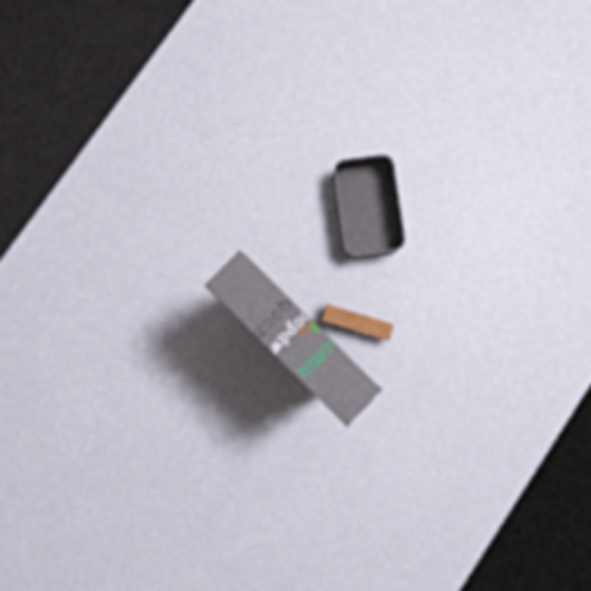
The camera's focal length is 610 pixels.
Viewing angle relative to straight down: 2°
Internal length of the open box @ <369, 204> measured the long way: 0.086 m
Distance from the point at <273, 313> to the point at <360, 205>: 0.240 m
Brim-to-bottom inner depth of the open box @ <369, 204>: 0.035 m
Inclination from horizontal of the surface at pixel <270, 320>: 0°
